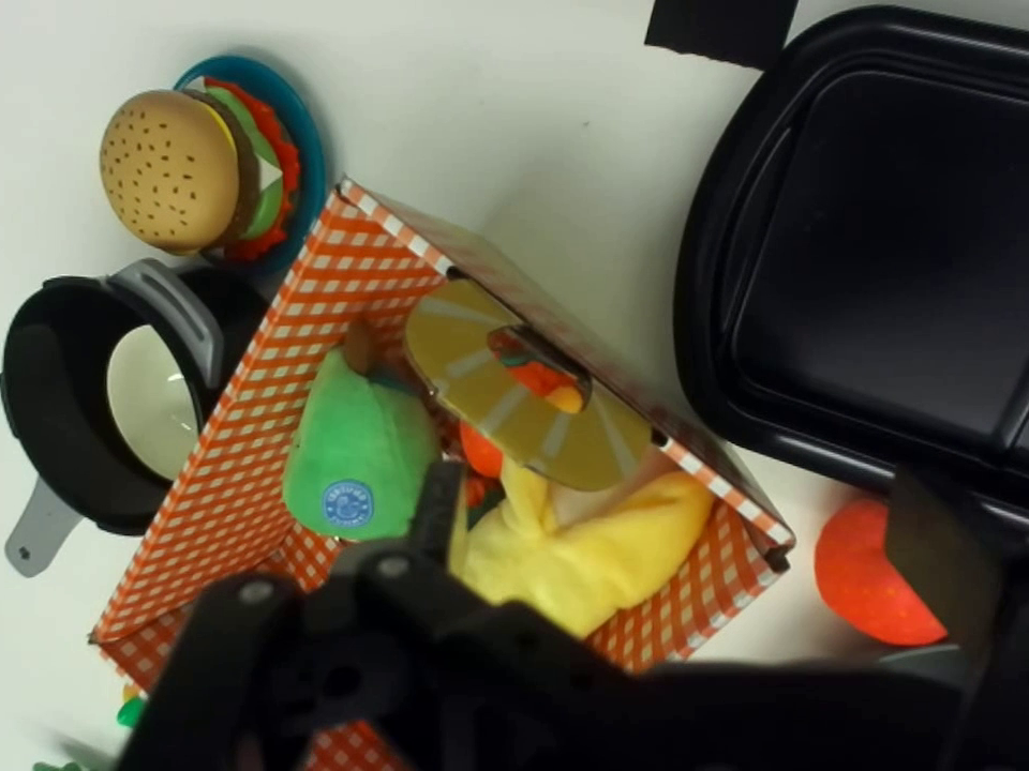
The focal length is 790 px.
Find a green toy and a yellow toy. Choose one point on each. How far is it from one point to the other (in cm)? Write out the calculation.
Green toy: pixel (358, 455), depth ≈ 29.4 cm
Yellow toy: pixel (584, 552), depth ≈ 27.4 cm
Difference across the image ≈ 8.9 cm
Depth difference = 29.4 - 27.4 = 2.0 cm
Total distance = sqrt(difference across the image^2 + depth difference^2) = sqrt(8.9^2 + 2.0^2) = 9.1 cm
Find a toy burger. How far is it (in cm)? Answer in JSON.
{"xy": [169, 170], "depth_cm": 31.3}
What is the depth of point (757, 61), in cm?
28.8
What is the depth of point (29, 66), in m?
0.41
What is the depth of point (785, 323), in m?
0.31
